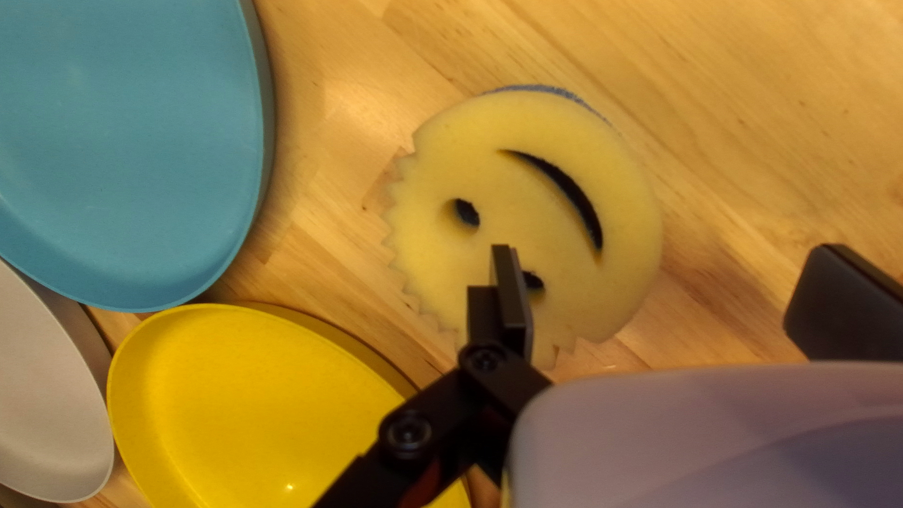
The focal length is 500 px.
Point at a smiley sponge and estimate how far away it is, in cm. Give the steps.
Position in the image: (522, 177)
Edges: (458, 104), (578, 337)
Size in the image = √((578 − 458)² + (337 − 104)²) = 262 px
Physical size ≈ 9.3 cm
Distance from the camera = focal length × physical size ÷ size in the image = 500 × 9.3 ÷ 262 = 17.7 cm
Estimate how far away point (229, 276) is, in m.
0.28
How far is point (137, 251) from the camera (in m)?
0.29
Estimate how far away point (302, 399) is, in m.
0.30
